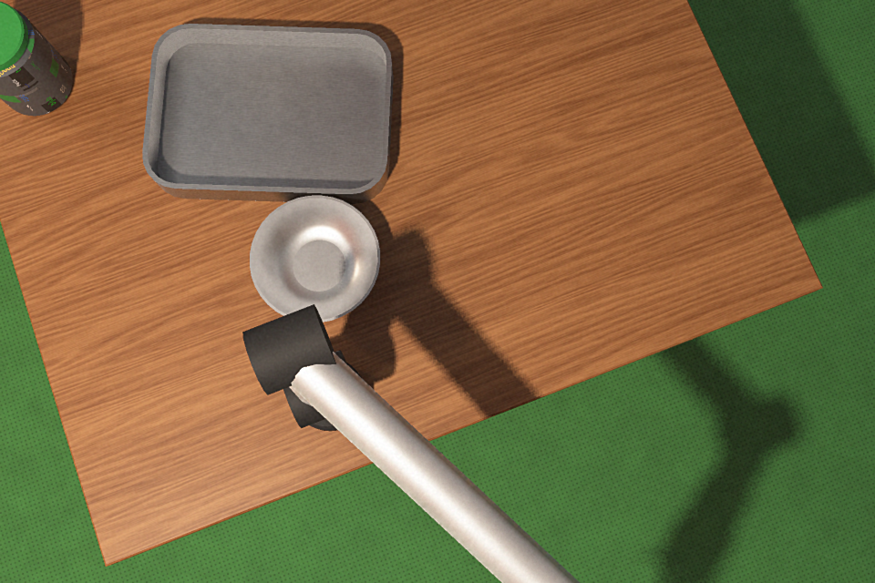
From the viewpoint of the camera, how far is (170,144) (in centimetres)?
111.9

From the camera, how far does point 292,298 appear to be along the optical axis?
1074 mm

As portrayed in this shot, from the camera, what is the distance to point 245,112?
1127mm

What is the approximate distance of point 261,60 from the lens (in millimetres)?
1140

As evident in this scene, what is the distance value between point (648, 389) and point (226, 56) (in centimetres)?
102.8

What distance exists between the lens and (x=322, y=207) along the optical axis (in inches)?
42.43

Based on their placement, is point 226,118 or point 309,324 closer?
point 309,324

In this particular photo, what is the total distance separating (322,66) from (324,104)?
49 mm

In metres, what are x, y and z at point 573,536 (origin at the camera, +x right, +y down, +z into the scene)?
(0.254, 0.456, 1.704)

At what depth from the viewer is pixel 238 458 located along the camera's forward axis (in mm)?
1051

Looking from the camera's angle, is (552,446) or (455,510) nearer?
(455,510)

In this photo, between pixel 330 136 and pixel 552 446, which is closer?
pixel 330 136

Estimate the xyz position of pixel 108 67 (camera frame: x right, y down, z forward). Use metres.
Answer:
(-0.411, -0.279, 1.140)

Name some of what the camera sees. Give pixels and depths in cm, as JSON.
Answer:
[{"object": "tray", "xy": [269, 113], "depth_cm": 112.7}]

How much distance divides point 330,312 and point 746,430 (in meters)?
1.017

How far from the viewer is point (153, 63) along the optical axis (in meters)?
1.097

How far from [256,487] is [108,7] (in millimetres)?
629

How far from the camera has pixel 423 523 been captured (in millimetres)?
1708
